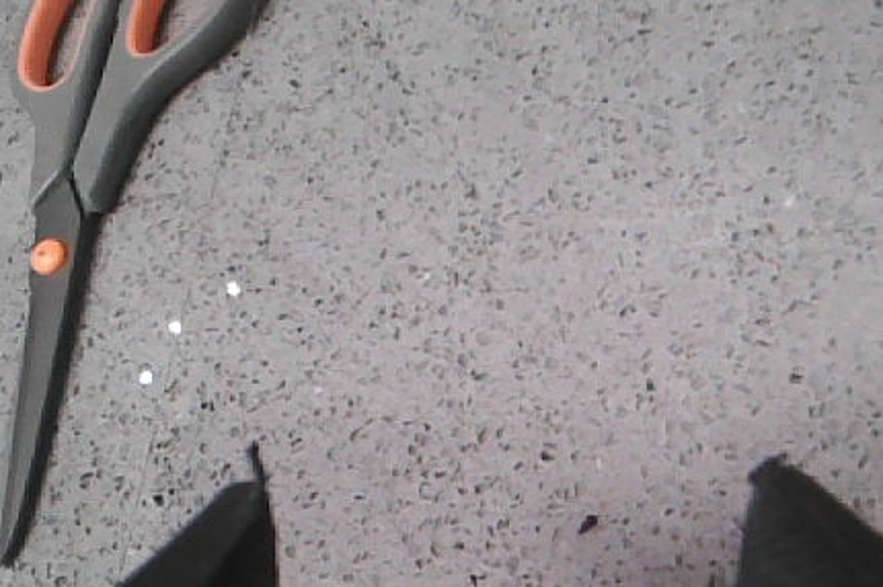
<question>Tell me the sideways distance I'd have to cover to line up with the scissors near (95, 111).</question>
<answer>Left 4.7 inches.</answer>
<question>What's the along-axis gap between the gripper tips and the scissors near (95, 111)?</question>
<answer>Around 7.7 inches.</answer>
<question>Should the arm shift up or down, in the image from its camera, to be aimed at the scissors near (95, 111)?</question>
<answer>Up.</answer>
